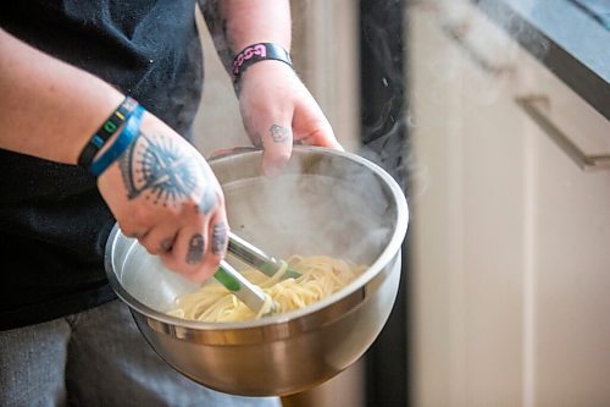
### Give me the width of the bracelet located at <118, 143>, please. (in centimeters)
1.2

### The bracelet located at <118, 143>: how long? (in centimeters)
6.9

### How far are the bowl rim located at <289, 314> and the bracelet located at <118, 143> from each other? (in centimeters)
20.0

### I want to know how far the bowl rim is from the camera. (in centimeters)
110.4

